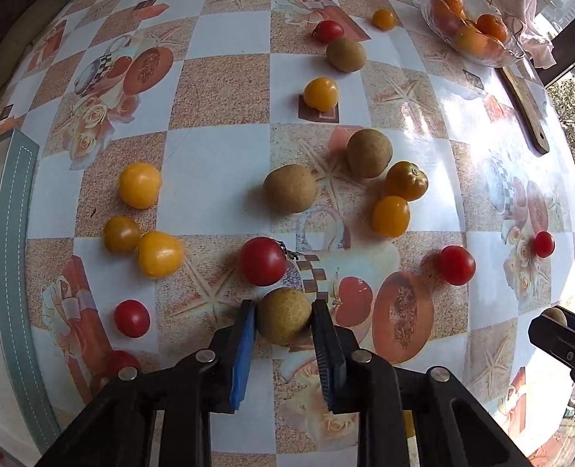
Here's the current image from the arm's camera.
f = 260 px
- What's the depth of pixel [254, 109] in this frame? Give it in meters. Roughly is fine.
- Depth: 0.15 meters.
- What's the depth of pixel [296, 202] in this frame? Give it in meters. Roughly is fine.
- Depth: 0.12 meters.
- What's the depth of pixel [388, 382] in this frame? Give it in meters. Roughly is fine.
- Depth: 0.06 meters.
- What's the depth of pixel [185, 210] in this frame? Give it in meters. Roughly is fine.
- Depth: 0.13 meters.
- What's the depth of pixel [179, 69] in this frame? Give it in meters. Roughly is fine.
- Depth: 0.15 meters.
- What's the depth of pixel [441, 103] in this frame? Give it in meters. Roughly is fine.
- Depth: 0.16 meters.
